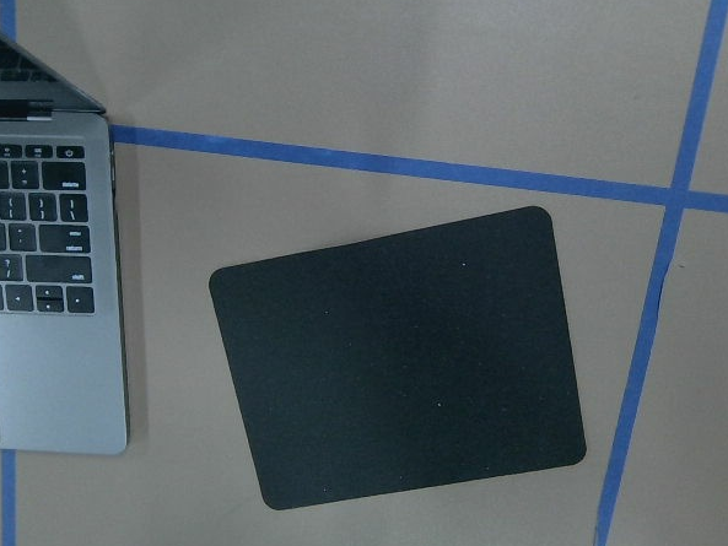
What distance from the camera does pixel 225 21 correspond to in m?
0.318

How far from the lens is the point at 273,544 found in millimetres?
379

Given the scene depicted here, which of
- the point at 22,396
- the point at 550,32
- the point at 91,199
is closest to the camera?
the point at 550,32

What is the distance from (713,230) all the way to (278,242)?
9.93 inches

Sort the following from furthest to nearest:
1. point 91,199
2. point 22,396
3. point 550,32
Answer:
point 22,396
point 91,199
point 550,32

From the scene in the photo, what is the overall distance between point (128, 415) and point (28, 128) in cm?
18.5

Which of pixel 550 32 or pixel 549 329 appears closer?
pixel 550 32

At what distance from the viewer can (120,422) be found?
36.0 cm

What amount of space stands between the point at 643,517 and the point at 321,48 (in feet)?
1.147

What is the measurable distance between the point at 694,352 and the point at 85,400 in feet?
1.235

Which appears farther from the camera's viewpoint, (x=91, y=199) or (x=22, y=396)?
(x=22, y=396)

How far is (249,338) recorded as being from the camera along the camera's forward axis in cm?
35.2

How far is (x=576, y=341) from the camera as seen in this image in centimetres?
34.1

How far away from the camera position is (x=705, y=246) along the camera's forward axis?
0.326 metres

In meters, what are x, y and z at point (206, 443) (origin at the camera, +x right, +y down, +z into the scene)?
(-0.102, 0.111, 0.367)

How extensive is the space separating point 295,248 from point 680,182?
22.4cm

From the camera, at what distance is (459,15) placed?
0.311 metres

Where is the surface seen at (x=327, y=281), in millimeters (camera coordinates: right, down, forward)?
(-22, 5, 342)

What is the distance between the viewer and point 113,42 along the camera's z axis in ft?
1.061

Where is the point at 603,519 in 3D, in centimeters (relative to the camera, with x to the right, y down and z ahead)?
(15.3, 15.8, 36.2)

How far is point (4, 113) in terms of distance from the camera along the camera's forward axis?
0.329 meters

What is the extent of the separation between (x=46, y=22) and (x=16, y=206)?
4.24 inches

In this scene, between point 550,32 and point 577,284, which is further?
point 577,284
